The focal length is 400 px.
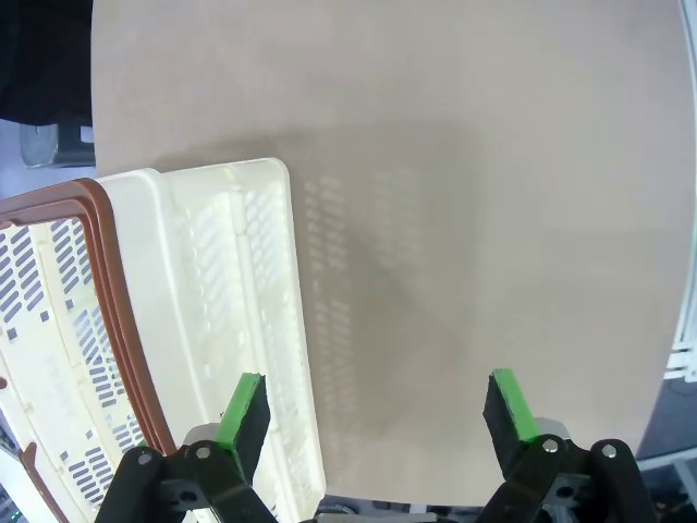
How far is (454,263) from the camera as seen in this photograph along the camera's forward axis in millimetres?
311

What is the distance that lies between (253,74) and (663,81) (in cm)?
35.0

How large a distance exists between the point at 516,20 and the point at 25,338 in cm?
50.9

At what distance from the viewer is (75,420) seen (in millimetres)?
334

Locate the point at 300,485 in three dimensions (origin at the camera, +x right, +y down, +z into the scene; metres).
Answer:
(-0.048, 0.219, 0.355)

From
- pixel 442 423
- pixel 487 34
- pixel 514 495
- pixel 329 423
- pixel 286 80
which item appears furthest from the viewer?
pixel 329 423

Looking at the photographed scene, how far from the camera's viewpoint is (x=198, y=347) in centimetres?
20.2

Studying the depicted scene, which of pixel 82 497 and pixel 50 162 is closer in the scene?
pixel 82 497

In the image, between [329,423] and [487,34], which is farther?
[329,423]

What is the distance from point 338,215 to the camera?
0.323 metres

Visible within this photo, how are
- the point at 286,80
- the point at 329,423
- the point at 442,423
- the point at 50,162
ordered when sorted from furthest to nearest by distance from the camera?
the point at 50,162, the point at 329,423, the point at 442,423, the point at 286,80

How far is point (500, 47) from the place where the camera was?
0.829 feet

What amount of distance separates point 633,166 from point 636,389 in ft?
0.699

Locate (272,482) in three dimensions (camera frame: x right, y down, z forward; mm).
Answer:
(-63, 180, 295)

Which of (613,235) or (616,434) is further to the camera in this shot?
(616,434)

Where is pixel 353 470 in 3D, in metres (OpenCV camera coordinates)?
(0.007, 0.225, 0.402)

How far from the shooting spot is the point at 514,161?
0.277 metres

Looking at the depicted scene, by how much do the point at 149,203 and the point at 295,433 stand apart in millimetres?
265

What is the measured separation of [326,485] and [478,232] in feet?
1.090

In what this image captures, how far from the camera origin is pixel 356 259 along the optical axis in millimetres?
330

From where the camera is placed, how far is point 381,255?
0.324 m

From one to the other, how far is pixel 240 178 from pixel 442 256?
6.61 inches

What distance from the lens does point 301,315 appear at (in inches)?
13.94
